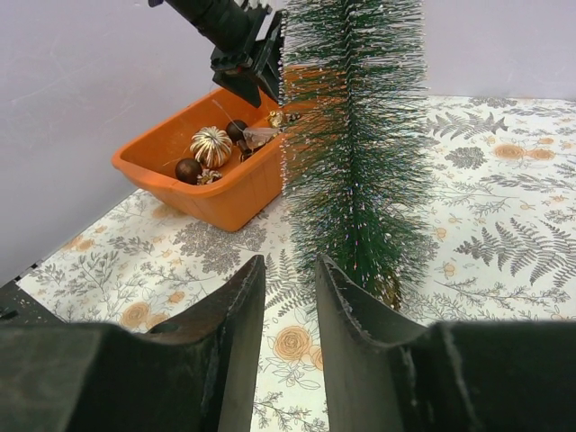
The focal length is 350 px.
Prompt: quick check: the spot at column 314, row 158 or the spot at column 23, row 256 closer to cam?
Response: The spot at column 314, row 158.

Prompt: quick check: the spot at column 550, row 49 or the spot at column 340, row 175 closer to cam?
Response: The spot at column 340, row 175.

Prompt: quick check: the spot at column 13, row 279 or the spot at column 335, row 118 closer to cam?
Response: The spot at column 335, row 118.

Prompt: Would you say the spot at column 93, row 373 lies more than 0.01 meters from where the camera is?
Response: Yes.

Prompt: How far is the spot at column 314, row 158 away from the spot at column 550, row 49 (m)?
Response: Around 0.537 meters.

